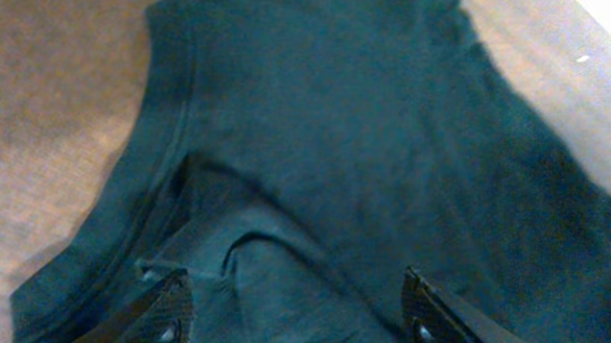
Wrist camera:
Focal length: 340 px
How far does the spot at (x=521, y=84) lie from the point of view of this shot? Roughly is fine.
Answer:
around 28 cm
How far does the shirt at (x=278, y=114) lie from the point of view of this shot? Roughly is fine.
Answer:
around 19 cm
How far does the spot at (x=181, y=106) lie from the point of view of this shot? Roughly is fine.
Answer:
around 17 cm
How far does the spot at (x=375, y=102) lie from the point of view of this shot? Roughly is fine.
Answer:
around 22 cm
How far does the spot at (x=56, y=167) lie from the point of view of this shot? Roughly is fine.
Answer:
around 15 cm
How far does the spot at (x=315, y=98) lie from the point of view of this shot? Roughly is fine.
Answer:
around 20 cm
